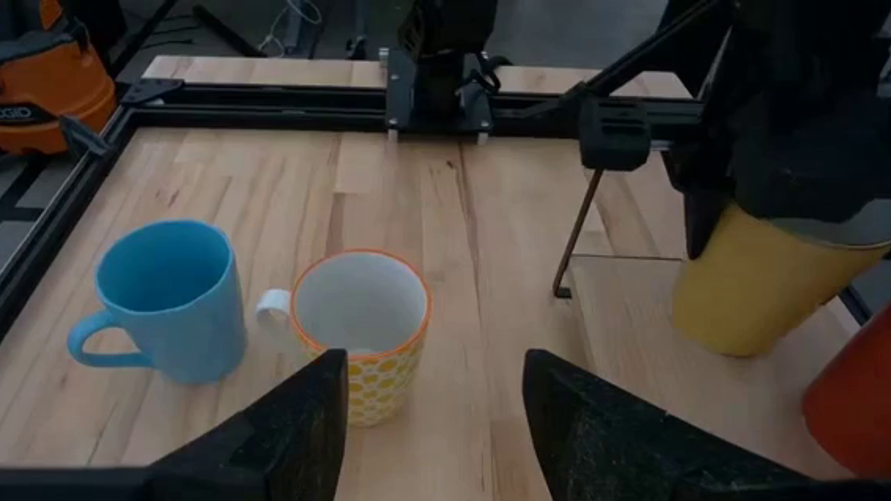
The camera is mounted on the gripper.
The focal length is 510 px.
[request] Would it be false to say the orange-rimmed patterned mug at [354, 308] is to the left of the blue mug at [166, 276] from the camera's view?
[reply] yes
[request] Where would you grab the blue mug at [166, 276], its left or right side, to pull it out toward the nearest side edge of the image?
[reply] left
